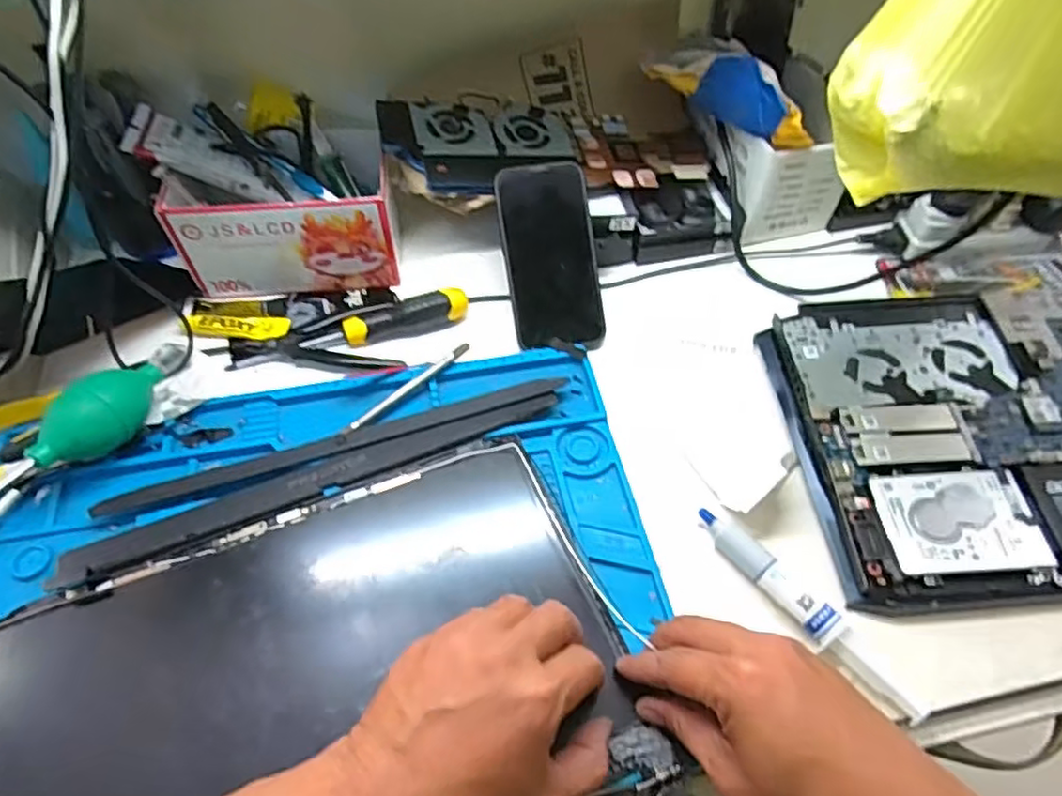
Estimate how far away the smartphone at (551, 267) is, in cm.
53.2
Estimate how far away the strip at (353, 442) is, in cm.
48.0
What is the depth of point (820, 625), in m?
0.40
